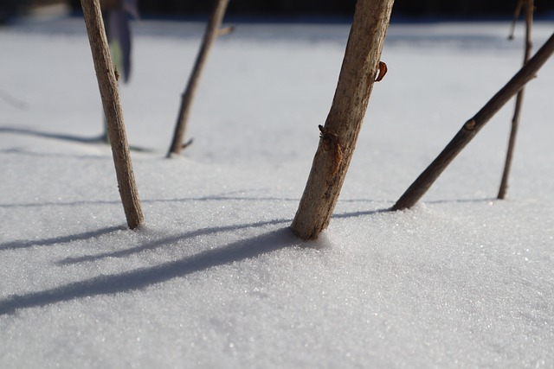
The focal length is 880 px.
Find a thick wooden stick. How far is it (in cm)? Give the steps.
Location: (475, 127)
Opposite edges: (397, 208), (553, 34)
Size in the image = √((553 - 397)² + (208 - 34)²) = 234 px
Actual size ≈ 13.0 cm
Depth = focal length × actual size / size in the image = 880 × 13.0 / 234 = 48.9 cm
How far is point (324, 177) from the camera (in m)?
0.440
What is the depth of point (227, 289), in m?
0.419
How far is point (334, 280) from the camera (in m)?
0.428
